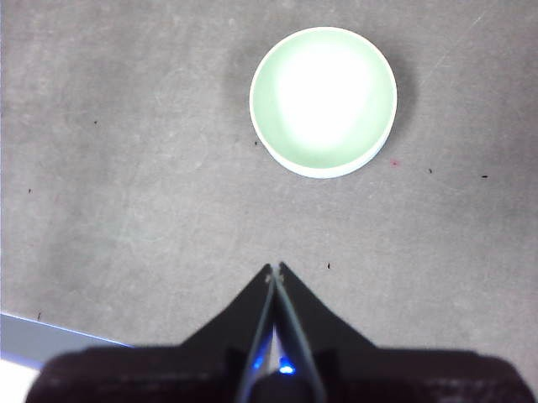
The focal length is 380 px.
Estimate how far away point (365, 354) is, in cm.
5.7
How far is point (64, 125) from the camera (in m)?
0.495
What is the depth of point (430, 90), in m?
0.427
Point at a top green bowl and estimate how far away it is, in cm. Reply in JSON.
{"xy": [324, 101], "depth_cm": 43.1}
